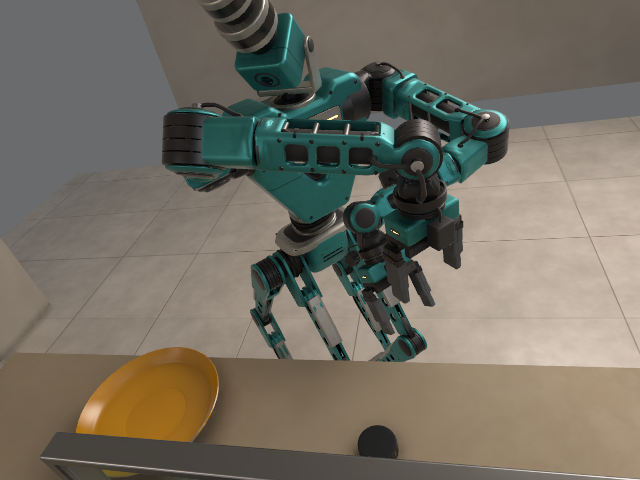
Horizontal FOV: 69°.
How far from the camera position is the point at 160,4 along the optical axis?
11.667ft

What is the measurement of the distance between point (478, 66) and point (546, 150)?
0.98m

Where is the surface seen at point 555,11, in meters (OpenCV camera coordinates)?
(1.573, -1.526, 3.099)

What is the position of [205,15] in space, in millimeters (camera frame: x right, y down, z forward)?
(-874, -1714, 3543)

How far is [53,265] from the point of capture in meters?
2.86

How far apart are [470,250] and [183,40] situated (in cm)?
285.7

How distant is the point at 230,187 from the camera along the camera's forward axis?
3.23 meters

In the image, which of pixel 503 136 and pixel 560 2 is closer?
pixel 503 136

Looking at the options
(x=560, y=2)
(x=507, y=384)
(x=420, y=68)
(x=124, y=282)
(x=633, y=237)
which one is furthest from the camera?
(x=420, y=68)

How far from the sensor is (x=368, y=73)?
1045mm

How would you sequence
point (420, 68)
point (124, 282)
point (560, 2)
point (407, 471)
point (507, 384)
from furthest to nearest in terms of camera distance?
point (420, 68) > point (560, 2) > point (124, 282) > point (507, 384) > point (407, 471)

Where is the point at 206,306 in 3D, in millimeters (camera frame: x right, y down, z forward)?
(-552, 324, 2258)

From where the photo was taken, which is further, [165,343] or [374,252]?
[165,343]

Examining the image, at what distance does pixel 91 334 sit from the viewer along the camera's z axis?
226.3 cm

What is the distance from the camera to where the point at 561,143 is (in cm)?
280.8

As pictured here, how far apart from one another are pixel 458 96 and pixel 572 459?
3.31m

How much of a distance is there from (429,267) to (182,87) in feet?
9.30

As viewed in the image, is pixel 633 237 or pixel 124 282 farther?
pixel 124 282

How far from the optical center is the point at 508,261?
2086 mm

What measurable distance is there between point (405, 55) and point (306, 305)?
2812 millimetres

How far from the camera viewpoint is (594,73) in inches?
129.29

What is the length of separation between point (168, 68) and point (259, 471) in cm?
412.6

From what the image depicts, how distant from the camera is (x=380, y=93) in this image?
105.3 cm
